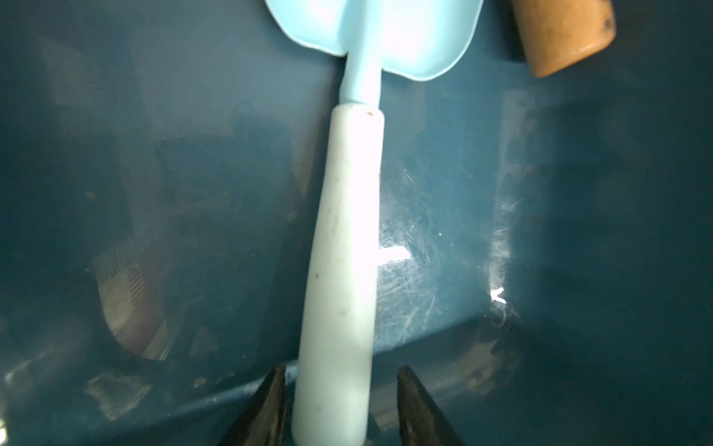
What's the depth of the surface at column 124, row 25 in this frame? 68 millimetres from the camera.
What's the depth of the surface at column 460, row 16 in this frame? 91 millimetres from the camera.
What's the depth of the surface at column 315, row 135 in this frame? 88 millimetres from the camera.
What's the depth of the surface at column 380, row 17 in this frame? 82 millimetres from the camera.
